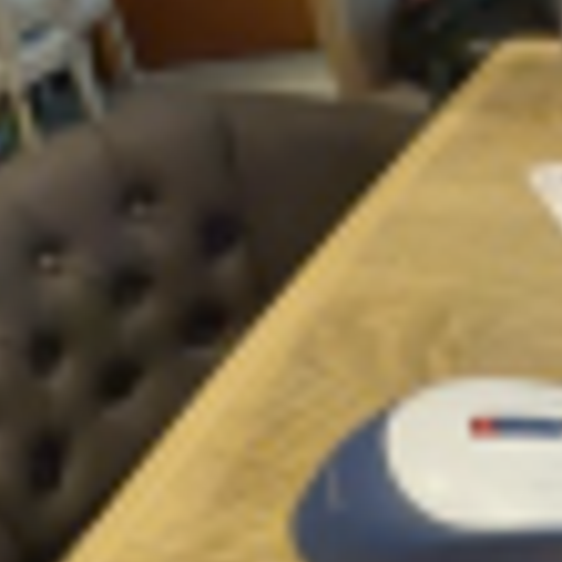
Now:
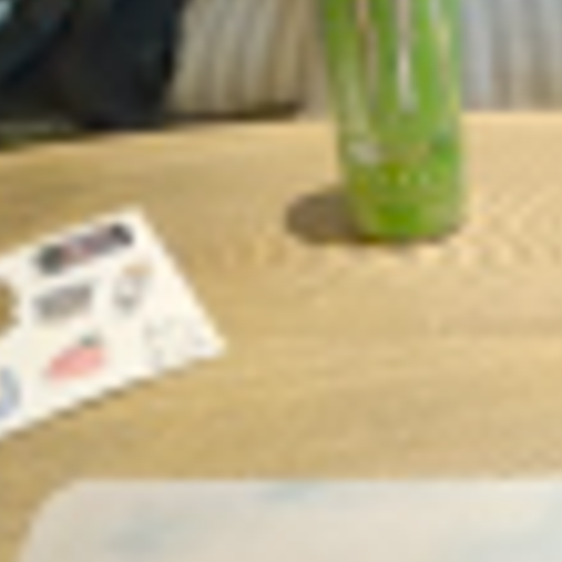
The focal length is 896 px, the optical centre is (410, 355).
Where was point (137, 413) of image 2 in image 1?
out of view
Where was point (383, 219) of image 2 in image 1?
out of view
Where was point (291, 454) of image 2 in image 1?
out of view
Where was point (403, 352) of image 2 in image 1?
out of view
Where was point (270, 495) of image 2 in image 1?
out of view
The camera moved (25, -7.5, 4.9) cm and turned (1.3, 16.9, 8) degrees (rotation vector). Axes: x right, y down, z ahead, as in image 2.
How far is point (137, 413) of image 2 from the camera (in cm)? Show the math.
In image 1: out of view, so can't triangulate
Depth by eye ~ 32.9 cm
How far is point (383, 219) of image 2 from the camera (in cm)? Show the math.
In image 1: out of view, so can't triangulate
Depth by eye ~ 40.5 cm
